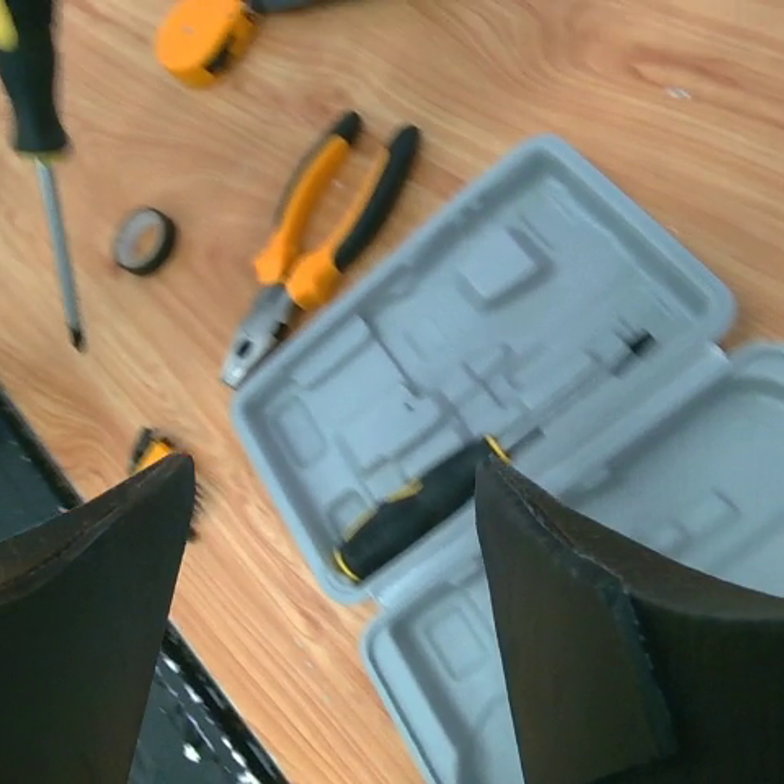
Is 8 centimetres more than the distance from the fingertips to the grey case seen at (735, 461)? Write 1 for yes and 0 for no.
0

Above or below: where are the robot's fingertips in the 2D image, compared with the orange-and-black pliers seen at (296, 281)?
below

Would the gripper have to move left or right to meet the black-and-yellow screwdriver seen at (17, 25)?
left

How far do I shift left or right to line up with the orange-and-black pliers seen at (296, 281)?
left: 2.6 centimetres

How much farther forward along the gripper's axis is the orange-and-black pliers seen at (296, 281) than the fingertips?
16.8 centimetres

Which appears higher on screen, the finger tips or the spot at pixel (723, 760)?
the finger tips

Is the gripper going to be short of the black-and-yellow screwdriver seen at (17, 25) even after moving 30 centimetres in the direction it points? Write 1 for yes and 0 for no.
0

